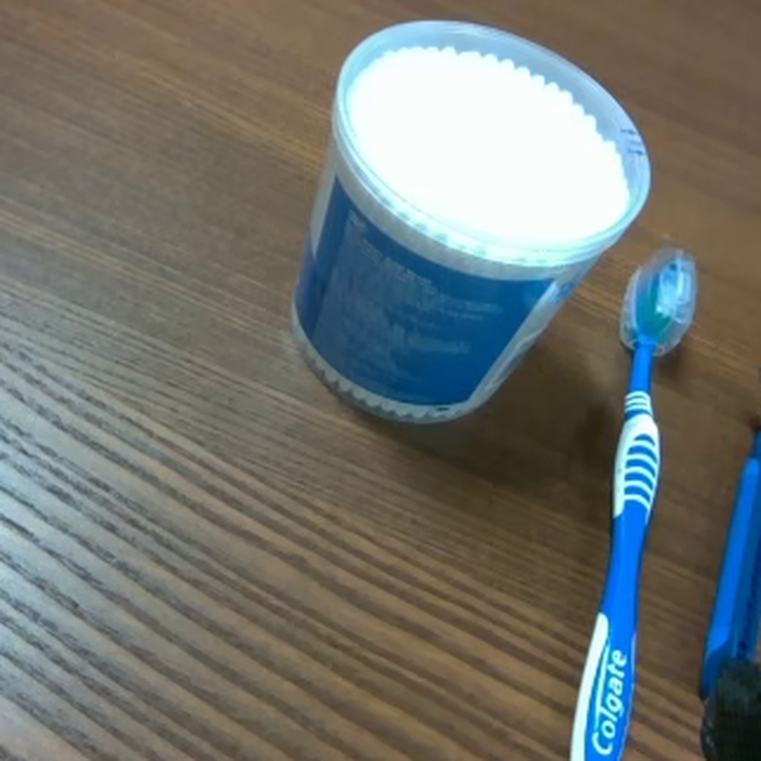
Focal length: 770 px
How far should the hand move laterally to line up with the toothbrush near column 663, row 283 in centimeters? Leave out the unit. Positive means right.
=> 11.1
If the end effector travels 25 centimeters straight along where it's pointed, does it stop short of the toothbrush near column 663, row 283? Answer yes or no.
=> no
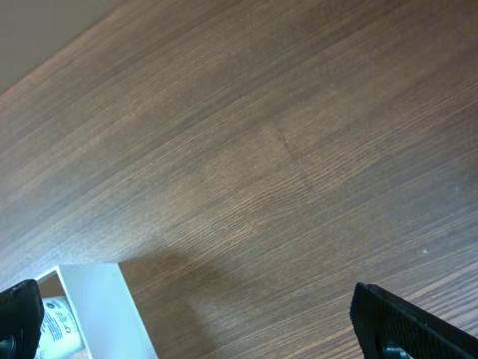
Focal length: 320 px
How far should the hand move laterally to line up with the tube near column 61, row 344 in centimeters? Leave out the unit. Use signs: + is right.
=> -11.6
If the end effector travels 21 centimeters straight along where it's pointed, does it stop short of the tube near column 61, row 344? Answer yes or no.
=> no
